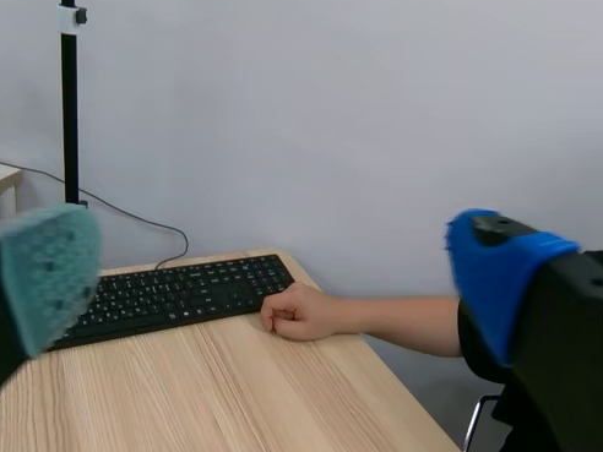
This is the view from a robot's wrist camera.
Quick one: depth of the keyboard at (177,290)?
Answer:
0.709 m
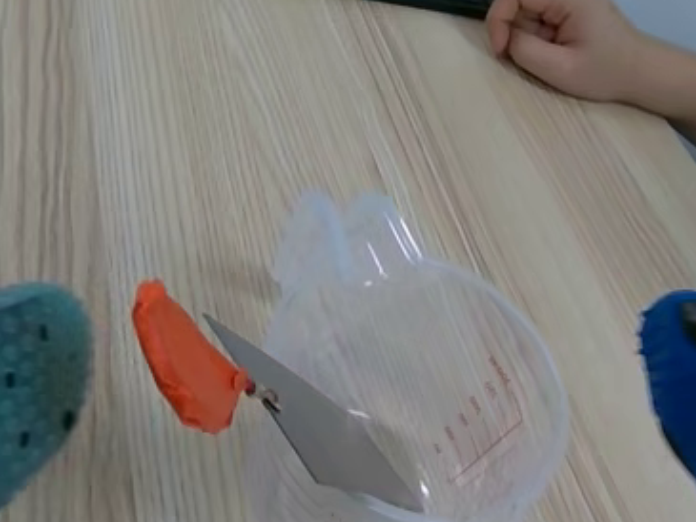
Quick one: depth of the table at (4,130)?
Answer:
0.346 m
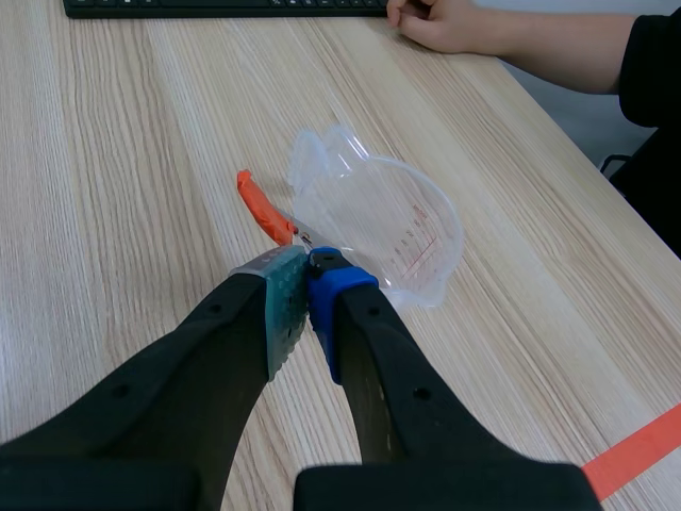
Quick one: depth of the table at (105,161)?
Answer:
0.309 m
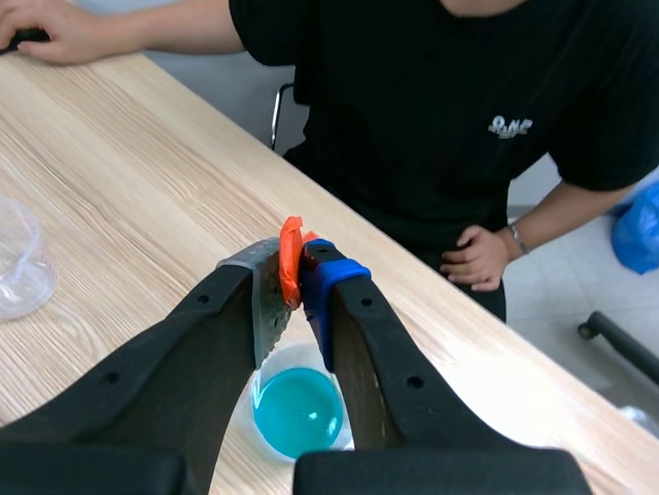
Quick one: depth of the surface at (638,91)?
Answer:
0.470 m
